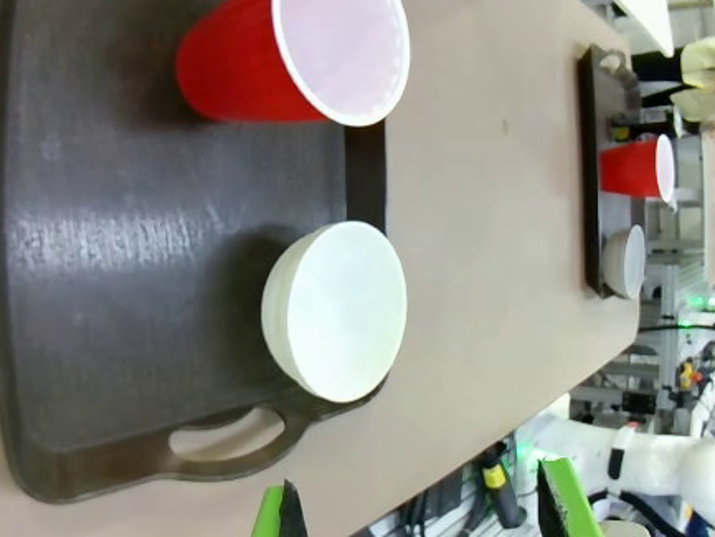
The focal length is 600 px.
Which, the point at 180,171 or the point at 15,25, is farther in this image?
the point at 180,171

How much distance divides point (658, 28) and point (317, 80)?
133.4 centimetres

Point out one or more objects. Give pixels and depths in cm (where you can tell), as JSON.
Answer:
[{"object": "cup", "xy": [296, 28]}, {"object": "white bowl", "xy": [336, 311], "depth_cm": 38.2}, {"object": "tray", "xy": [111, 245], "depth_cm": 32.2}]

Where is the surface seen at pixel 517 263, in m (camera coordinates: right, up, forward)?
(0.192, 0.006, 0.700)

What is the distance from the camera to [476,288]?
0.628 m

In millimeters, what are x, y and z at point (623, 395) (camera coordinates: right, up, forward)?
(1335, -641, 2768)

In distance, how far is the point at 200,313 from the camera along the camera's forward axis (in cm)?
37.6

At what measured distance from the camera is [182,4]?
34.6 centimetres

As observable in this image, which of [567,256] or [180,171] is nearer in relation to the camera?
[180,171]

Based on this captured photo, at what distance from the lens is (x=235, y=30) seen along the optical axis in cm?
27.5

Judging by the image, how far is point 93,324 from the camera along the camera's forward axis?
0.313 metres

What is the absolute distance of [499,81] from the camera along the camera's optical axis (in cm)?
65.6

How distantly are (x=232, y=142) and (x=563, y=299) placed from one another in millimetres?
581

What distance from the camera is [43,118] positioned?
281 mm

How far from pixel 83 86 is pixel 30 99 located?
34mm

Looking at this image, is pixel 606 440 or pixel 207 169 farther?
pixel 606 440

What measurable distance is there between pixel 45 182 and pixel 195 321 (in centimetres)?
13.3

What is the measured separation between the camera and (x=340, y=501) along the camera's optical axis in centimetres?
47.9
